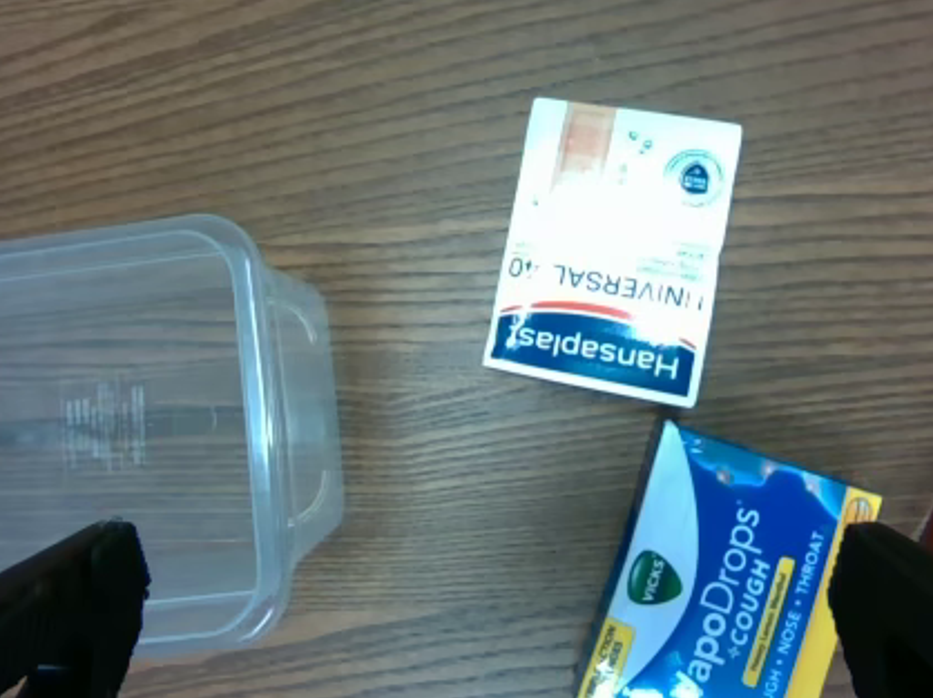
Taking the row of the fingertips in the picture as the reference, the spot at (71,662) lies below it.
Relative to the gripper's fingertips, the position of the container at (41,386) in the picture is higher.
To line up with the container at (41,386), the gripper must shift left.
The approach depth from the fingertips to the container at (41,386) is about 0.216 meters.
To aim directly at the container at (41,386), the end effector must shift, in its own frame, down.
